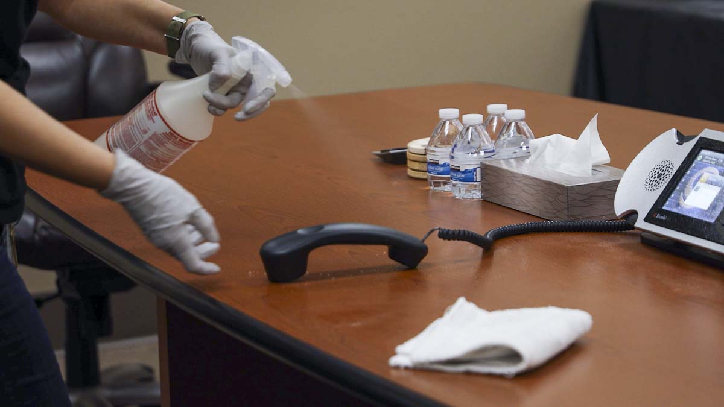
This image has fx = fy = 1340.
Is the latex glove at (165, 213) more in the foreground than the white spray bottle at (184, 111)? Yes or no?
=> Yes.
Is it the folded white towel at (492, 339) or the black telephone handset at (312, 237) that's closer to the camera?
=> The folded white towel.
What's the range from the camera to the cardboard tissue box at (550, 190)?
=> 195.5 cm.
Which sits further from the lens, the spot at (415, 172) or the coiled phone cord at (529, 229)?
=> The spot at (415, 172).
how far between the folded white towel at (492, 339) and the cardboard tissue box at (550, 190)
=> 51.3 cm.
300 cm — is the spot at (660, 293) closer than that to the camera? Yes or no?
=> Yes.
